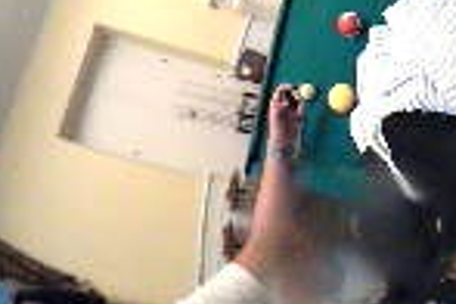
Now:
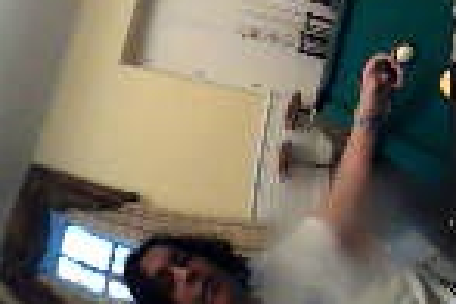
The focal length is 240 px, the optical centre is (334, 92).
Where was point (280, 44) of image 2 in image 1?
[219, 125]
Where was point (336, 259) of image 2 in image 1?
[257, 303]
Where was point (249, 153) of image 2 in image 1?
[190, 233]
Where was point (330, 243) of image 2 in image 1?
[249, 287]
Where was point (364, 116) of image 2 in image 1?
[274, 147]
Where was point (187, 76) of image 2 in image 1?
[125, 155]
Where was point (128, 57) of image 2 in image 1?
[67, 132]
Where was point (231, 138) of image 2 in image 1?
[170, 221]
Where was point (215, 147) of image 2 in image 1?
[154, 231]
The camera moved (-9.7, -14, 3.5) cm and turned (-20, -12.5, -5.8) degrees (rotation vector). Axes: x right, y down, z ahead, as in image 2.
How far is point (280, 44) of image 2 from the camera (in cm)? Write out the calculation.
In image 1: (219, 125)
Lens distortion: too large to triangulate
Depth: about 296.9 cm
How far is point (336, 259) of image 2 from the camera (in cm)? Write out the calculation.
In image 1: (257, 303)
Lens distortion: too large to triangulate
Depth: about 52.1 cm
